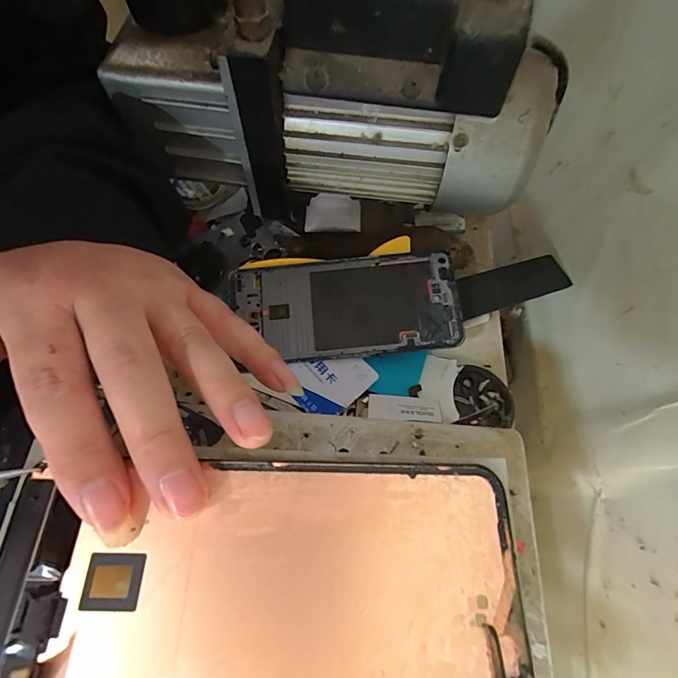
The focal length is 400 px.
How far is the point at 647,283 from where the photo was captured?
0.837ft

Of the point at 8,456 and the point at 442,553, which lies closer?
the point at 442,553

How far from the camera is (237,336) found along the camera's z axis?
17.8cm

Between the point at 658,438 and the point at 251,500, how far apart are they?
234 mm

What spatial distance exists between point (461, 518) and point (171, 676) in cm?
9.8

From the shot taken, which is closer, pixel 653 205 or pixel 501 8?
pixel 501 8

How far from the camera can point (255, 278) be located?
0.961 feet

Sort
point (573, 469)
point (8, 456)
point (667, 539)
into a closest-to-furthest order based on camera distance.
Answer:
point (8, 456) → point (667, 539) → point (573, 469)

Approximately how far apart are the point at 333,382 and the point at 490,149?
178 mm

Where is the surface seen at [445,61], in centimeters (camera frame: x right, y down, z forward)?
(6.1, -15.9, 22.6)

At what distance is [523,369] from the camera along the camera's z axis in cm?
42.4

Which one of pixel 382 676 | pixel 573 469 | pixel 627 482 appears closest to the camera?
pixel 382 676

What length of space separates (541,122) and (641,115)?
109 mm

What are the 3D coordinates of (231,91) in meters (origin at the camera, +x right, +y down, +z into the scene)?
(-0.060, -0.139, 0.223)

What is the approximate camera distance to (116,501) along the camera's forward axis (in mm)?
125

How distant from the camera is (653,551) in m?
0.228

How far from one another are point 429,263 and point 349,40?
145mm

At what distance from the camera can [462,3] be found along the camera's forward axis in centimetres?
20.1

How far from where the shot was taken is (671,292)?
0.770 ft

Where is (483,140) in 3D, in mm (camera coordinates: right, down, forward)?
(88, -121, 241)

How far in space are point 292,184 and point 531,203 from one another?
0.863 feet

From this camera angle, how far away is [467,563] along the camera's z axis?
0.127m

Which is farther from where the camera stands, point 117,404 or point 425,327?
point 425,327
